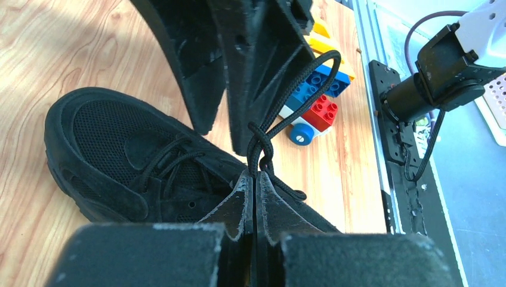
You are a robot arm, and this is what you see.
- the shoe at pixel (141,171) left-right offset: 3 inches to the left.
